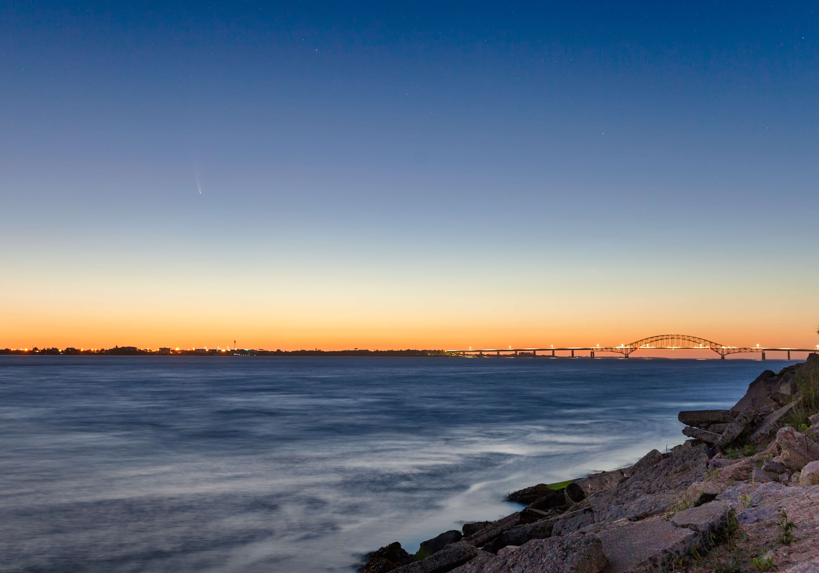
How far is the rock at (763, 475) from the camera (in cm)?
819.5
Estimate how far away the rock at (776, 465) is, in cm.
825.8
